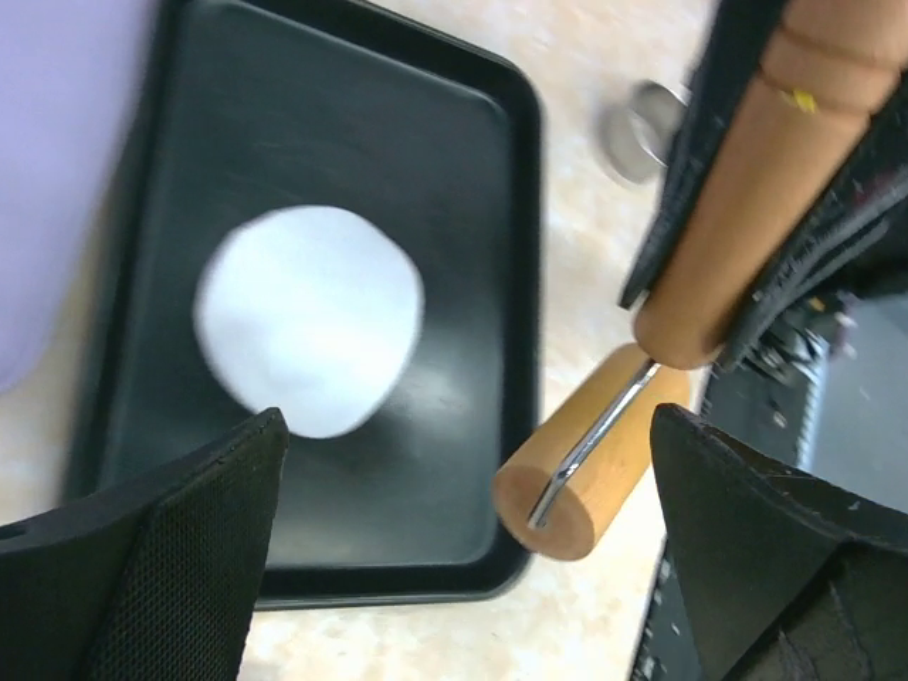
Which way does the soft white dough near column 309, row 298 slide in the picture if it's pulled toward the rolling pin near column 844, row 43, left or right?
right

To pan the camera from the rolling pin toward the soft white dough, which way should it not turn, left or right?
right

If an editor dragged the two together until they overlapped, respecting occlusion by depth, which of the soft white dough or the rolling pin would get covered?
the soft white dough

If you spun the picture half a turn, which of the soft white dough or the rolling pin would sit higher in the frame?
the soft white dough

